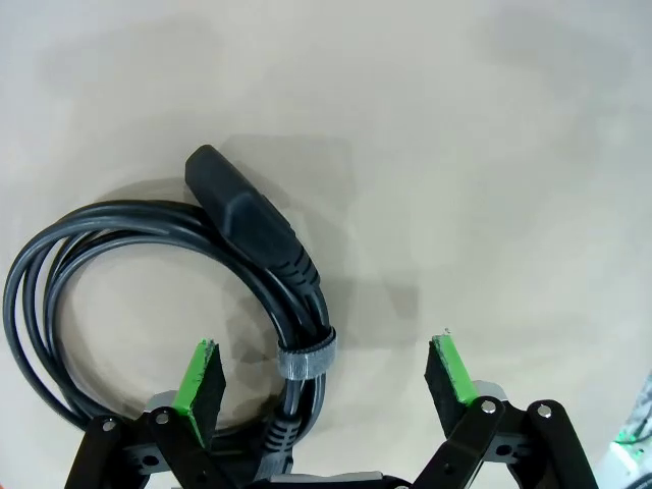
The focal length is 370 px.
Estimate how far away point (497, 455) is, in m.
0.089
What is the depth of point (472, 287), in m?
0.154
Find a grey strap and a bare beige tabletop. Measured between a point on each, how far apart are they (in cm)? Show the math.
Grey strap: at (307, 356), depth ≈ 13.1 cm
Bare beige tabletop: at (489, 154), depth ≈ 13.4 cm
Gap across the image ≈ 10.5 cm
Depth gap = 13.4 − 13.1 = 0.3 cm
Distance = √(gap across the image² + depth gap²) = √(10.5² + 0.3²) = 10.5 cm
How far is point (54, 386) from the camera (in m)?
0.161
